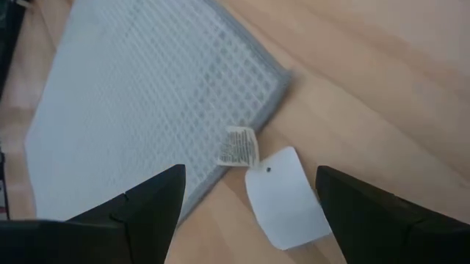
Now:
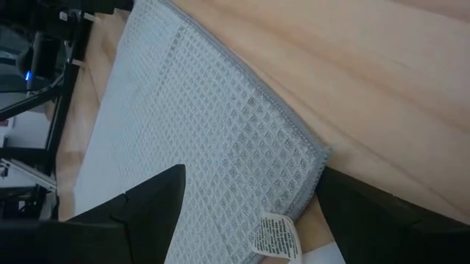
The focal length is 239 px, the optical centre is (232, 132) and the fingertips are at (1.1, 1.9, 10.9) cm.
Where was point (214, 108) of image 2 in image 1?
[187, 45]
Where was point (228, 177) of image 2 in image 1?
[197, 105]
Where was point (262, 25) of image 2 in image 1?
out of view
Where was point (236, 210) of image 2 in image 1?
[204, 133]
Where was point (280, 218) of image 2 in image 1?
[243, 129]
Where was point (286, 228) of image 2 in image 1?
[247, 137]
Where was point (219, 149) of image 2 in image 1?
[190, 81]
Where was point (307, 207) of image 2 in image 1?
[267, 122]
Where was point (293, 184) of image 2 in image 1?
[256, 104]
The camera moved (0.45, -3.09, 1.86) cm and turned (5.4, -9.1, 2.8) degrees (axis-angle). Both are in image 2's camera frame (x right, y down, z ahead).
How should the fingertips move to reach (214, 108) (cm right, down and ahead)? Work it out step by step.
In image 1: (187, 45)
Lens distortion: small
Without the rotation = (187, 45) rotated by (-5.4, 9.1, -2.8) degrees = (223, 72)
Disparity in y = 72 - 108 = -36 px
Pixels from centre = 72 - 132 = -60 px
Depth = (focal length * move down - pixels from centre * move ahead) / disparity = (239 * (-3.09) - (-60) * 1.86) / (-36) = (-738.51 - (-111.6)) / (-36) = -626.91 / (-36) = 17.4 cm
Right of the camera = (x - centre x) * depth / focal length = (214 - 232) * 17.4 / 239 = -1.3 cm
Down from the camera = (y - centre y) * depth / focal length = (108 - 132) * 17.4 / 239 = -1.7 cm
Offset = (right, down, depth) - fingertips = (-1.3, -1.7, 17.4) - (1.1, 1.9, 10.9) = (-2.4, -3.6, 6.5) cm
Between the fingers? no
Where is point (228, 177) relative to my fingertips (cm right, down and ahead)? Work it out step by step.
In image 1: (197, 105)
Lens distortion: small
Without the rotation = (197, 105) rotated by (-5.4, 9.1, -2.8) degrees = (235, 129)
Disparity in y = 129 - 177 = -48 px
Pixels from centre = 129 - 132 = -3 px
Depth = (focal length * move down - pixels from centre * move ahead) / disparity = (239 * (-3.09) - (-3) * 1.86) / (-48) = (-738.51 - (-5.58)) / (-48) = -732.93 / (-48) = 15.3 cm
Right of the camera = (x - centre x) * depth / focal length = (228 - 232) * 15.3 / 239 = -0.3 cm
Down from the camera = (y - centre y) * depth / focal length = (177 - 132) * 15.3 / 239 = 2.9 cm
Offset = (right, down, depth) - fingertips = (-0.3, 2.9, 15.3) - (1.1, 1.9, 10.9) = (-1.4, 1.0, 4.4) cm
Between the fingers? no
